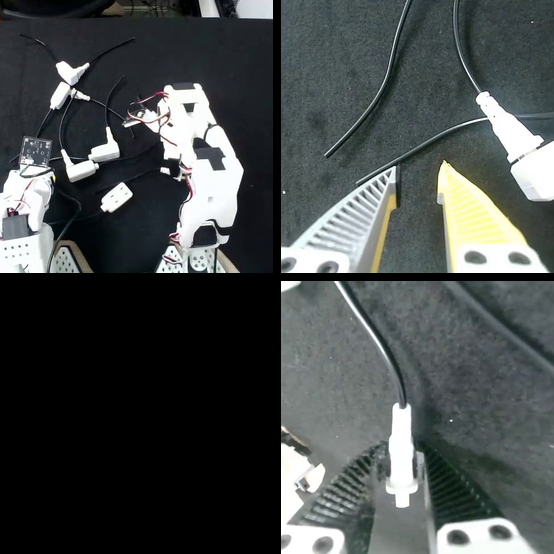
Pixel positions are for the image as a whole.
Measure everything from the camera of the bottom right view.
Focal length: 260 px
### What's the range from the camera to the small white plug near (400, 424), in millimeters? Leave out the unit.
118

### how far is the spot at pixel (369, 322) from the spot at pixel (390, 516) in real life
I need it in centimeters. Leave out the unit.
15

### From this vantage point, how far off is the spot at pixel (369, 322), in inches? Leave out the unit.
4

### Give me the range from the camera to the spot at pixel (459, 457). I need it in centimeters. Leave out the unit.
13

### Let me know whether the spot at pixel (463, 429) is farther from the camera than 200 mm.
No.

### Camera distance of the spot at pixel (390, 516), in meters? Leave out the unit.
0.20

